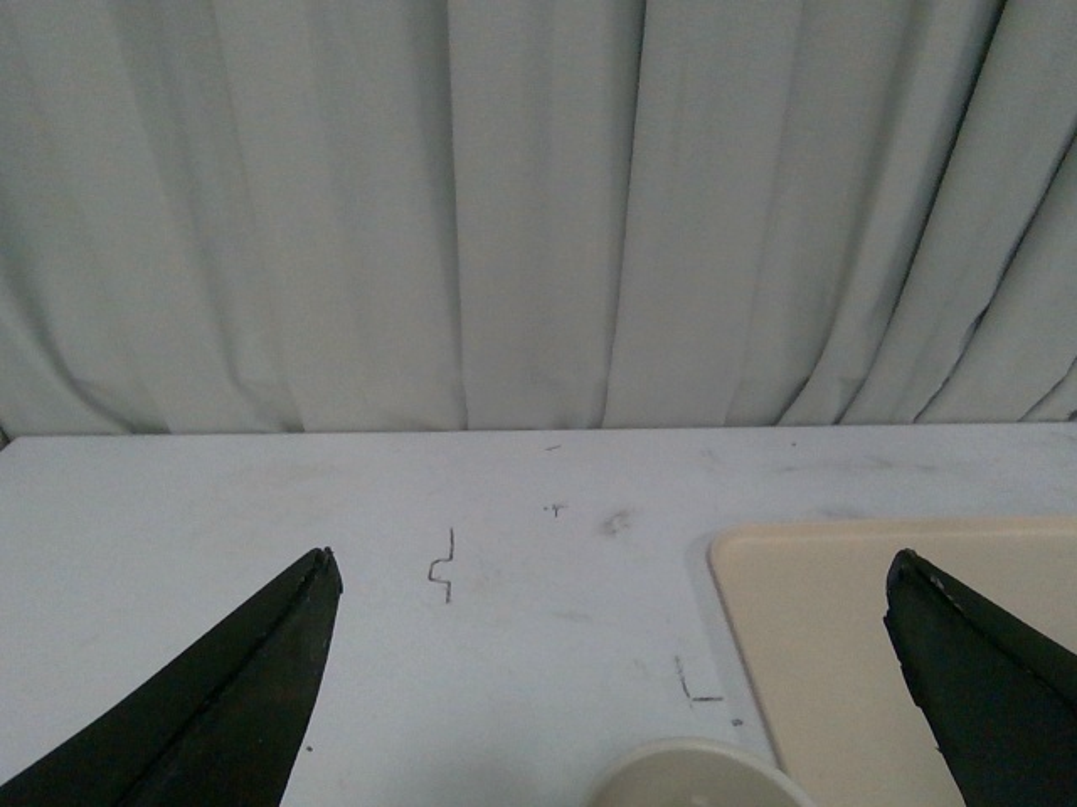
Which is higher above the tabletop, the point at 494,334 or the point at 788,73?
point at 788,73

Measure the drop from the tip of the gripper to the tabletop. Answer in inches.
10.1

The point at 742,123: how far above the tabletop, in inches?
10.5

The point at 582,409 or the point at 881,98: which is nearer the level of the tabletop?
point at 582,409

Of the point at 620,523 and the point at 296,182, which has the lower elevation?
point at 620,523

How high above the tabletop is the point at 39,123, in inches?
10.4

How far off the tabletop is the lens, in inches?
12.9

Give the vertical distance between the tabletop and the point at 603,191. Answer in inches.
8.8

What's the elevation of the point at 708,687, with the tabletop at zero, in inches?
0.0

